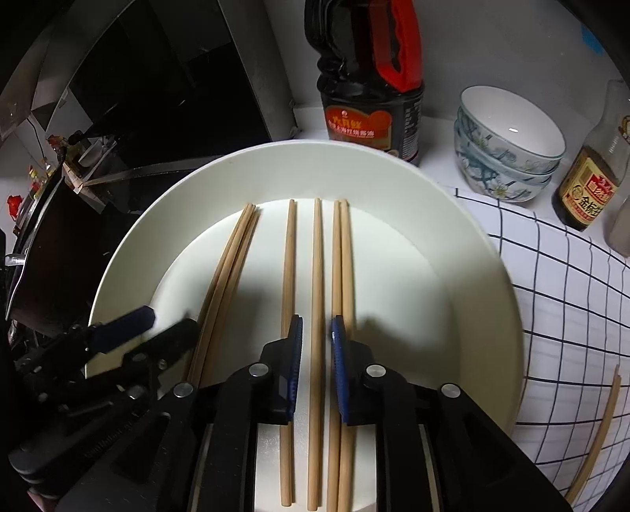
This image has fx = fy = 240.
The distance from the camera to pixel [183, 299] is 189 mm.
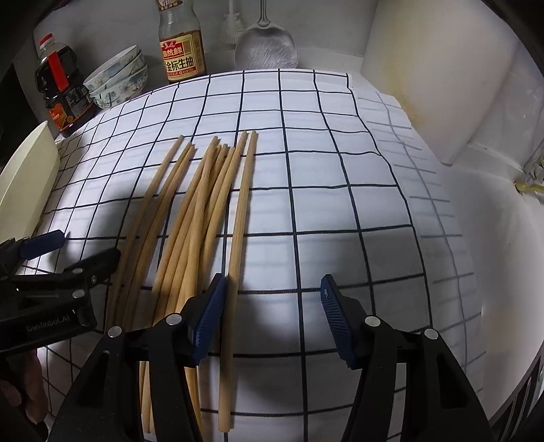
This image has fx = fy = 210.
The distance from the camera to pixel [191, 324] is 74 mm.
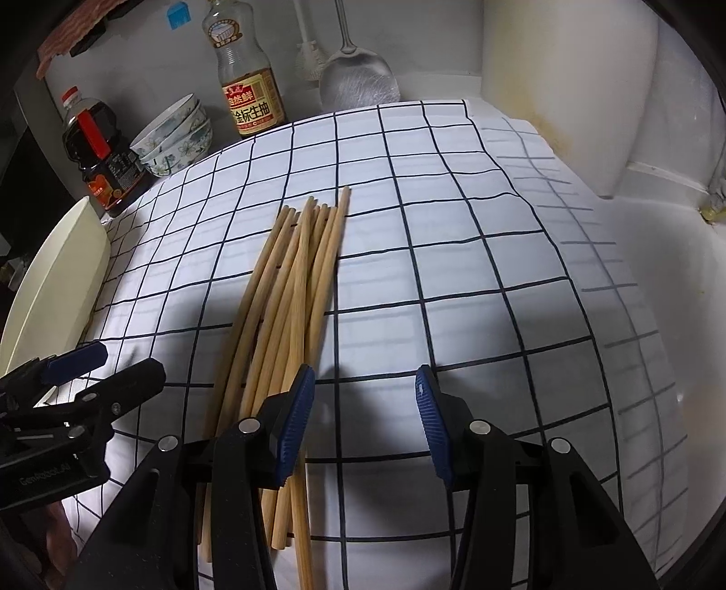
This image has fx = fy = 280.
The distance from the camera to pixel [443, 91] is 314 mm.
